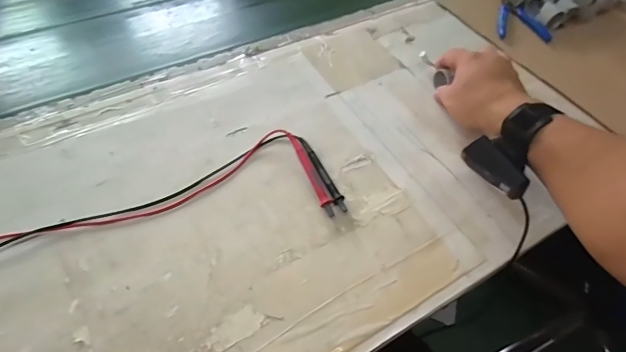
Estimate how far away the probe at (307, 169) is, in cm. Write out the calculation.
Edge pixels: (289, 132), (331, 216)
True span ≈ 10.5 cm
Apparent span = sqrt((331 - 289)^2 + (216 - 132)^2) = 94 px
Focal length ≈ 400 px
Distance from the camera = focal length * true span / apparent span = 400 * 10.5 / 94 = 44.7 cm
